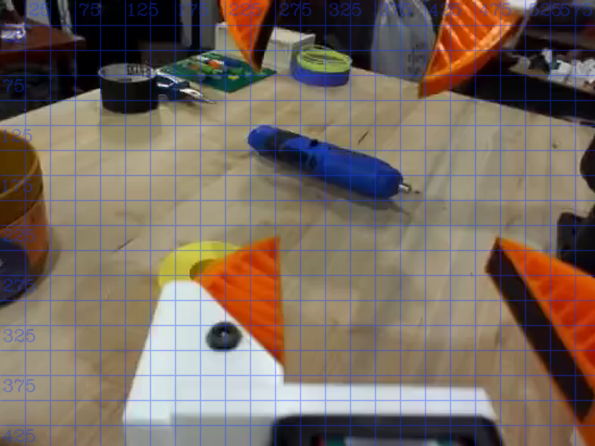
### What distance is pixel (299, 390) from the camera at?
Around 10.4 cm.

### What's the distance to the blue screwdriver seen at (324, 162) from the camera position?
Estimated at 54.8 cm.

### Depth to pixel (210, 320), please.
13.9 cm or so.

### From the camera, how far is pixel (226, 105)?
Pixel (226, 105) sits about 73.8 cm away.

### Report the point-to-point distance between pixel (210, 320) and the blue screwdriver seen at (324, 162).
Somewhere around 42.6 cm.

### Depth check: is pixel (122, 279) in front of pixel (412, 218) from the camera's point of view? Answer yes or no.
Yes

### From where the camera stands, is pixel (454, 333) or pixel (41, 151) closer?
Pixel (454, 333) is the nearer one.

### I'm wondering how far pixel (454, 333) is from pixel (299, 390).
It's about 31.5 cm.

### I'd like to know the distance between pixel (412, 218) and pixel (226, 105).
About 37.7 cm, straight-line.

